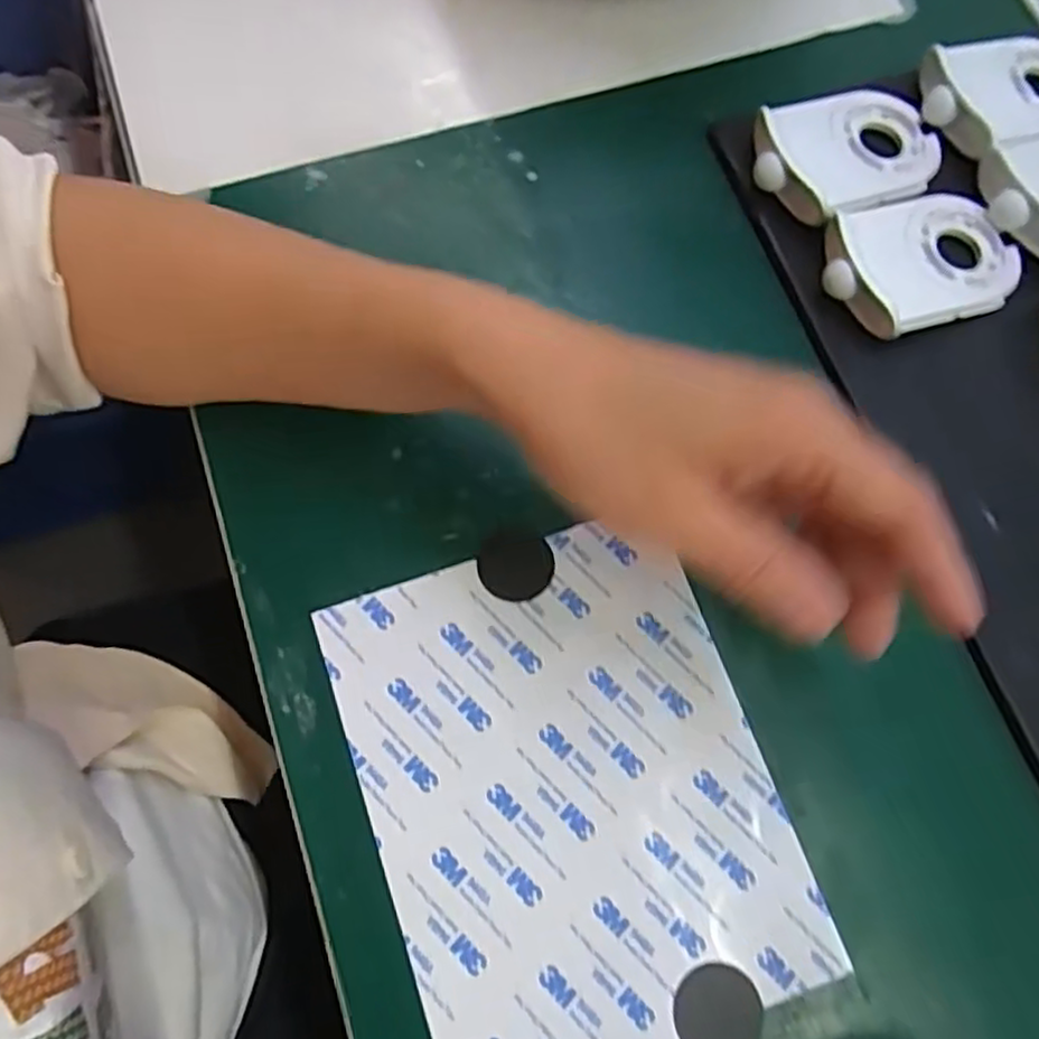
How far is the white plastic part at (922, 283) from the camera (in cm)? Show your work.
Edge pixels: (823, 269), (1022, 268)
True span ≈ 8.5 cm
Span in the image = √((1022 - 823)² + (269 - 268)²) = 199 px
Focal length ≈ 740 px
Depth = focal length · true span / span in the image = 740 · 8.5 / 199 = 31.6 cm
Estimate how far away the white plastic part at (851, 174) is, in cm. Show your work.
Edge pixels: (755, 158), (941, 158)
True span ≈ 8.2 cm
Span in the image = 941 - 755 = 186 px
Depth = focal length · true span / span in the image = 740 · 8.2 / 186 = 32.6 cm
